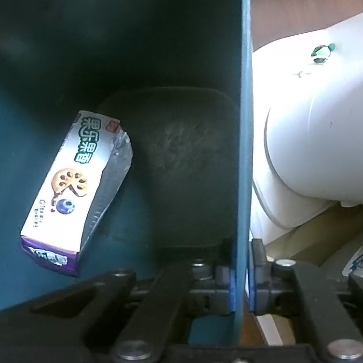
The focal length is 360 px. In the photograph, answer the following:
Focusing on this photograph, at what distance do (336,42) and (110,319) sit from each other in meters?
0.474

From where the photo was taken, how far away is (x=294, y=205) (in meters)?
0.415

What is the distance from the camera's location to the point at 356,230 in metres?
0.388

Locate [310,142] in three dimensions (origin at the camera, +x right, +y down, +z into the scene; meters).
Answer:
(0.125, -0.038, 0.332)

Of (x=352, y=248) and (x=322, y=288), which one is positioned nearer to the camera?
(x=322, y=288)

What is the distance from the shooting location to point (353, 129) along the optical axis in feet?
0.901

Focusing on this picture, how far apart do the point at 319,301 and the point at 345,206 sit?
356 millimetres

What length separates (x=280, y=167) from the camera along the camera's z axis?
1.301 ft

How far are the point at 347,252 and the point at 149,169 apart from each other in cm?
23.2

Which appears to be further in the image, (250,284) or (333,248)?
(333,248)

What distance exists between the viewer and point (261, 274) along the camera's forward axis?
0.329 feet

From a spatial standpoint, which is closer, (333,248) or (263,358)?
(263,358)

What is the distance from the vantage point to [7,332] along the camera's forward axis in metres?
0.061

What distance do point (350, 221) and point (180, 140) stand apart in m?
0.238

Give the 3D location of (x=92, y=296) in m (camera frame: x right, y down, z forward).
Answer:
(-0.022, 0.028, 0.083)

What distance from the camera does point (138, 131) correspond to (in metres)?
0.298

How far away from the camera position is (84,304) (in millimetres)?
81

